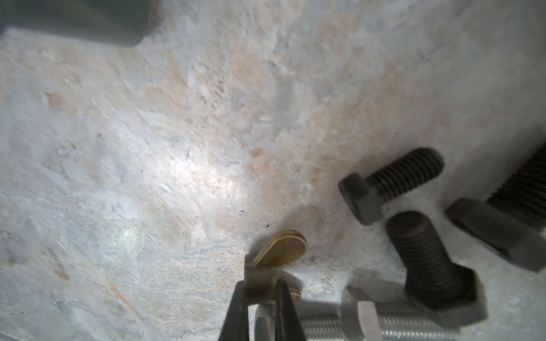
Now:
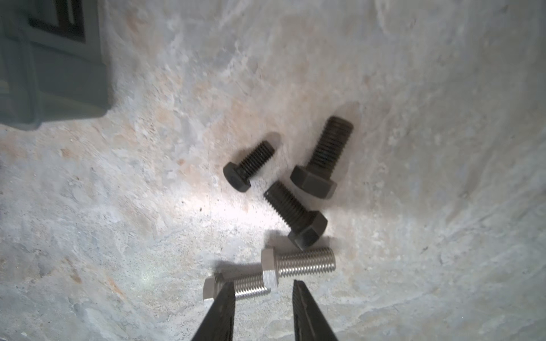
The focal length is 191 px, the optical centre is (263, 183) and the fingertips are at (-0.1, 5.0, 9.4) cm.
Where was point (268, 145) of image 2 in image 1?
[434, 159]
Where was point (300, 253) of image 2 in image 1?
[405, 309]
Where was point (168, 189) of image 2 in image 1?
[223, 190]
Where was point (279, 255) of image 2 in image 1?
[378, 309]
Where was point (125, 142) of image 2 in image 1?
[164, 102]
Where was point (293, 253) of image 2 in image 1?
[392, 305]
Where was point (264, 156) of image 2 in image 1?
[423, 175]
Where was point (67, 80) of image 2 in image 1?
out of view
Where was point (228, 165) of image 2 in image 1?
[353, 178]
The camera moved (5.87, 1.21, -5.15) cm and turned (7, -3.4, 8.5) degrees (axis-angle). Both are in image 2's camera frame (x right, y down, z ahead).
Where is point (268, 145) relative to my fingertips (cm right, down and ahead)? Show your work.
In image 1: (434, 159)
Lens distortion: small
Without the rotation = (434, 159) rotated by (-7, 3.4, -8.5) degrees = (448, 155)
Disparity in x = 448 − 268 = 180 px
Pixels from centre = 448 − 263 = 185 px
Depth = (focal length × move right − pixels from centre × move ahead) ÷ disparity = (191 × 5.87 − 185 × (-5.15)) ÷ 180 = (1121.17 − (-952.75)) ÷ 180 = 2073.92 ÷ 180 = 11.5 cm
Right of the camera ≈ 0.3 cm
Down from the camera ≈ -2.1 cm
From the fingertips = (right, down, depth) − fingertips = (0.3, -2.1, 11.5) − (-0.1, 5.0, 9.4) = (0.4, -7.1, 2.1) cm
Would closing now pinch that exact spot? no
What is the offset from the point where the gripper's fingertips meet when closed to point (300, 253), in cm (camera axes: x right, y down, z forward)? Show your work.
In image 1: (405, 309)
Lens distortion: small
Without the rotation = (405, 309) rotated by (-7, 3.4, -8.5) degrees = (460, 326)
Disparity in x = 460 − 300 = 160 px
Pixels from centre = 460 − 263 = 197 px
Depth = (focal length × move right − pixels from centre × move ahead) ÷ disparity = (191 × 5.87 − 197 × (-5.15)) ÷ 160 = (1121.17 − (-1014.55)) ÷ 160 = 2135.72 ÷ 160 = 13.3 cm
Right of the camera ≈ 2.6 cm
Down from the camera ≈ 4.5 cm
From the fingertips = (right, down, depth) − fingertips = (2.6, 4.5, 13.3) − (-0.1, 5.0, 9.4) = (2.7, -0.5, 3.9) cm
Would closing now pinch that exact spot? no
